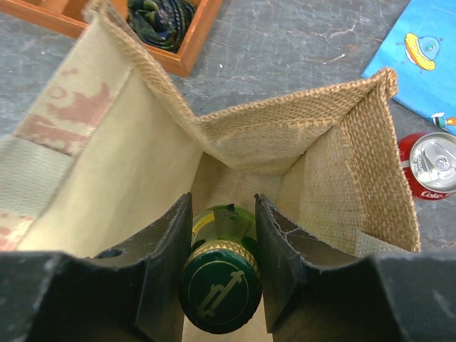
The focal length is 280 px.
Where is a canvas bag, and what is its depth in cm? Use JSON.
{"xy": [110, 145], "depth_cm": 16.0}
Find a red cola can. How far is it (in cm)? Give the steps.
Location: (428, 153)
Endpoints: (427, 132), (427, 199)
Size in pixels = 199 − 132 = 67 px
Actual size ≈ 6.0 cm
Depth = focal length × actual size / size in pixels = 280 × 6.0 / 67 = 25.1 cm
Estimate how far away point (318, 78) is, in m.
0.38
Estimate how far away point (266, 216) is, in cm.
11.0
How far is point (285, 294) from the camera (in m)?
0.07
